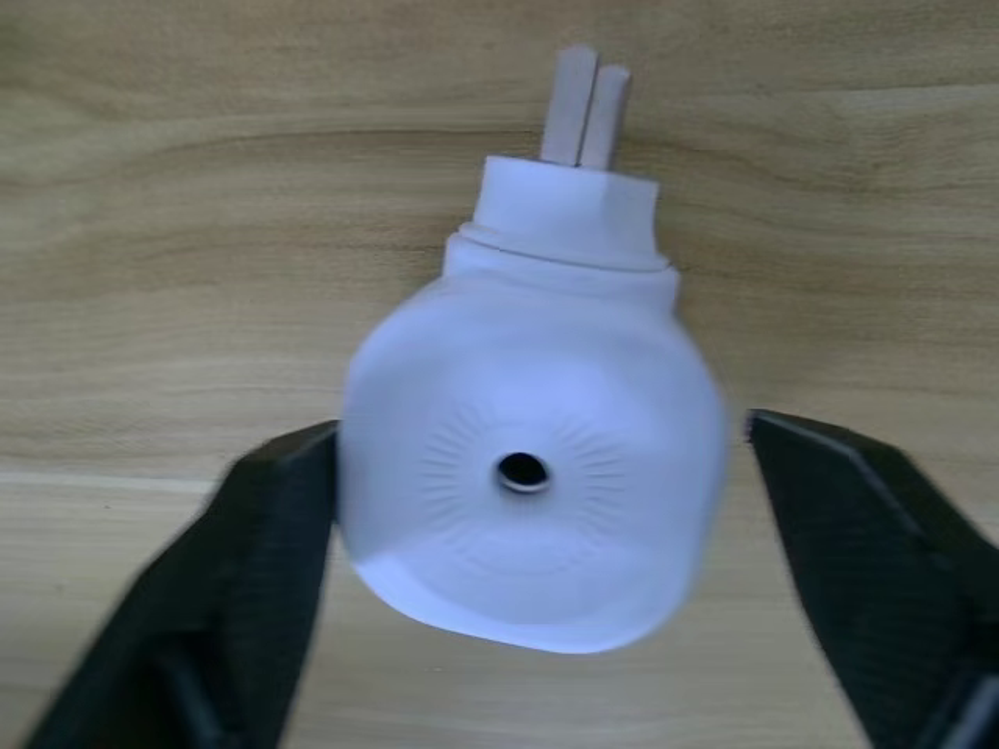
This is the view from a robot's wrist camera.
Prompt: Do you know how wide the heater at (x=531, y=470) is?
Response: Around 4.6 cm

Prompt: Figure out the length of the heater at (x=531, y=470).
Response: Around 8.8 cm

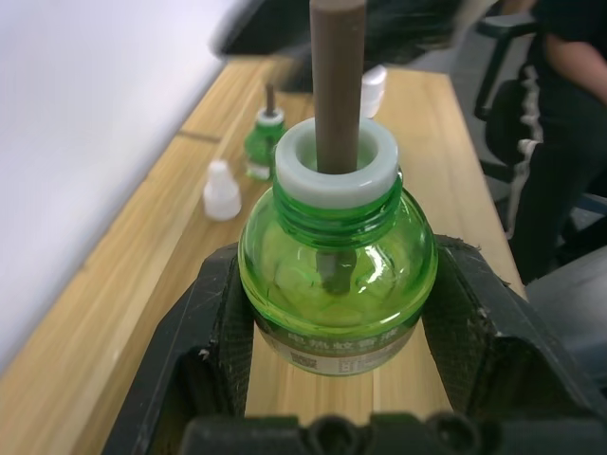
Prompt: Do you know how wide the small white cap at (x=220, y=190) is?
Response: Around 2.6 cm

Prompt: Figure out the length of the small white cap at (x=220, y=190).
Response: Around 4.4 cm

